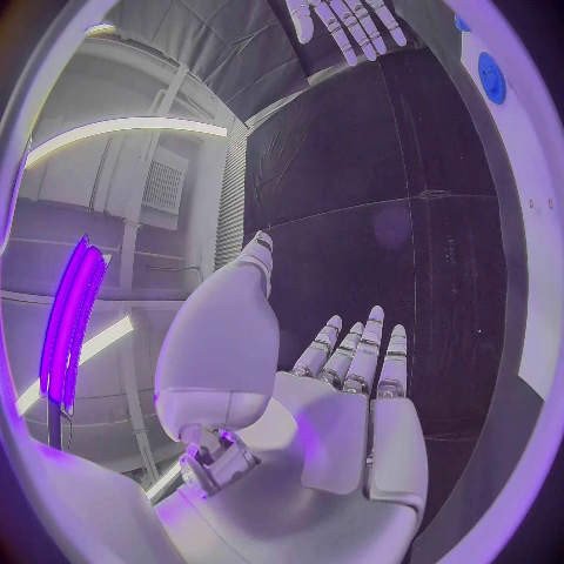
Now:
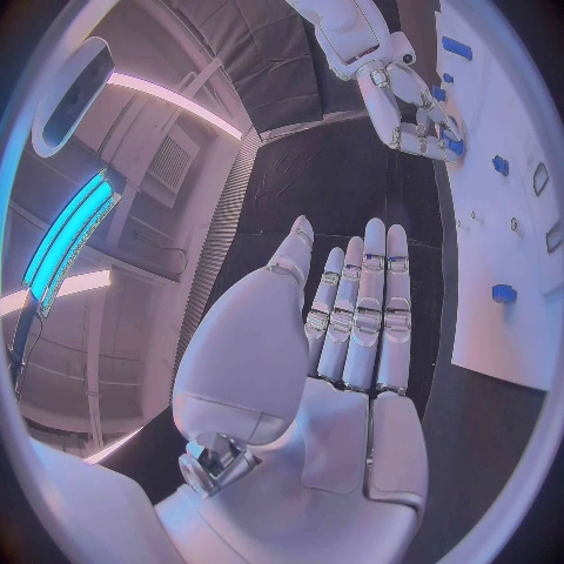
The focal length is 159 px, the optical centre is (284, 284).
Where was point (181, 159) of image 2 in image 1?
[173, 178]
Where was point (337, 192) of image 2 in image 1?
[344, 157]
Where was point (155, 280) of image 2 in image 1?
[176, 305]
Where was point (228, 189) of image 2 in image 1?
[226, 191]
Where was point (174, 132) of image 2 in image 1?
[159, 155]
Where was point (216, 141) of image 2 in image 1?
[203, 146]
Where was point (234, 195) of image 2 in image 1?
[234, 195]
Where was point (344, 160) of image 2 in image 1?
[344, 119]
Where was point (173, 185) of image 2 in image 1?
[171, 206]
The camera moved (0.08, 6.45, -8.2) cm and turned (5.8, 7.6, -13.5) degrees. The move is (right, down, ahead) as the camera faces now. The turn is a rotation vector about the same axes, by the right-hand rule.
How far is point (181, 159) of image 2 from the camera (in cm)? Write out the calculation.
In image 1: (173, 178)
Lens distortion: too large to triangulate
Depth ≈ 171.3 cm
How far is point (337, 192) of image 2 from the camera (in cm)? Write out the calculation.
In image 1: (344, 157)
Lens distortion: too large to triangulate
Depth ≈ 81.6 cm
